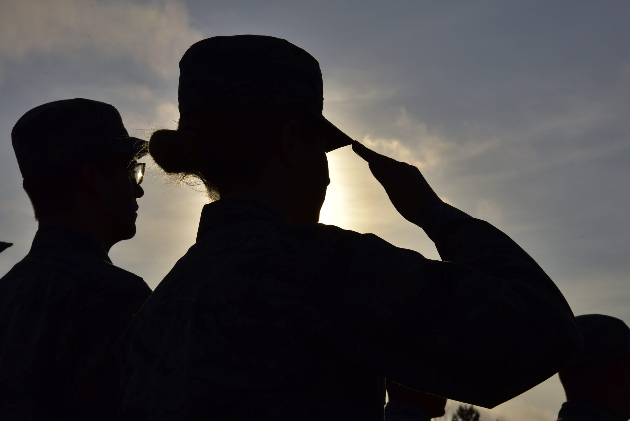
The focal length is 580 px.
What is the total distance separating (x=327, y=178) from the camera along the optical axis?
245cm

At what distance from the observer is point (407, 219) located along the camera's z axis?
2330 mm

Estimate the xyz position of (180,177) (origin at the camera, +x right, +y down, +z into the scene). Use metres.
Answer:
(-0.58, -0.14, 2.51)

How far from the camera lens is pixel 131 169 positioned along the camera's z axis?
434cm

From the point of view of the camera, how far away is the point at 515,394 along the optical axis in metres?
1.79

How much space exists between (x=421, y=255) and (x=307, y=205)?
2.36ft

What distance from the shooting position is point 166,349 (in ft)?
6.26

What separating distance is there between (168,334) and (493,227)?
1198mm

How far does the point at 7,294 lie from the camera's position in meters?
3.30

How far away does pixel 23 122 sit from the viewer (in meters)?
4.16

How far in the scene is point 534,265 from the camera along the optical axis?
2.00 m

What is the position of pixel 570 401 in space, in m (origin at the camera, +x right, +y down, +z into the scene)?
(2.38, 1.78, 5.45)

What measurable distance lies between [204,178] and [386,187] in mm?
743

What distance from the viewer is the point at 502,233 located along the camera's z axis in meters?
2.11

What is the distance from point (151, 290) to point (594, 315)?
4.72 metres

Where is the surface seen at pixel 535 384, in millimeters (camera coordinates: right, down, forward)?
(684, 540, 1812)

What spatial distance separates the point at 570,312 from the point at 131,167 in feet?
11.1

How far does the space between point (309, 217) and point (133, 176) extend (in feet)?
8.01
